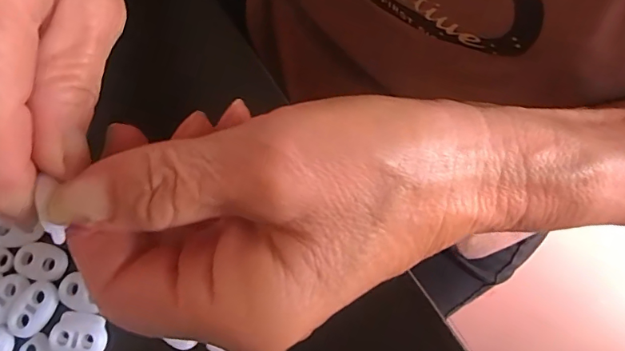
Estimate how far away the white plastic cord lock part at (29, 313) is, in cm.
18.8
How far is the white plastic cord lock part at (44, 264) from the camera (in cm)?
19.4
